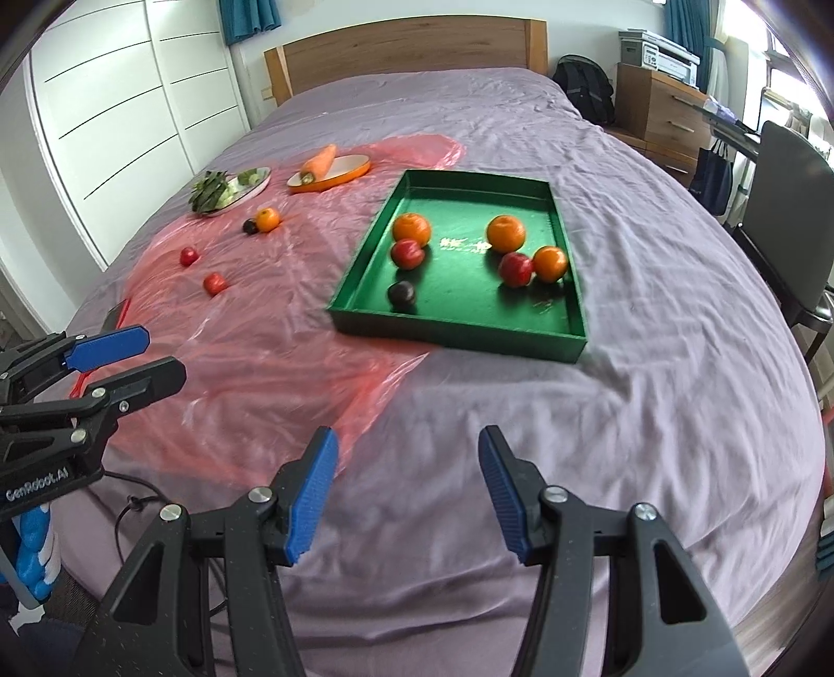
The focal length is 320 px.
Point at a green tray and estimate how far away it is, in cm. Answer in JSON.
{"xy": [464, 309], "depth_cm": 29.3}
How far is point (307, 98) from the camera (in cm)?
115.7
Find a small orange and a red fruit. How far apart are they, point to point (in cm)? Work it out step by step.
Small orange: at (409, 226), depth ~ 32.9 cm
Red fruit: at (516, 266), depth ~ 28.4 cm
Gap across the image ~ 11.4 cm
Depth gap = 32.9 - 28.4 = 4.5 cm
Distance = sqrt(gap across the image**2 + depth gap**2) = sqrt(11.4**2 + 4.5**2) = 12.3 cm
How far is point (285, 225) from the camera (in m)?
0.432
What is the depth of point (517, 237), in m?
0.312
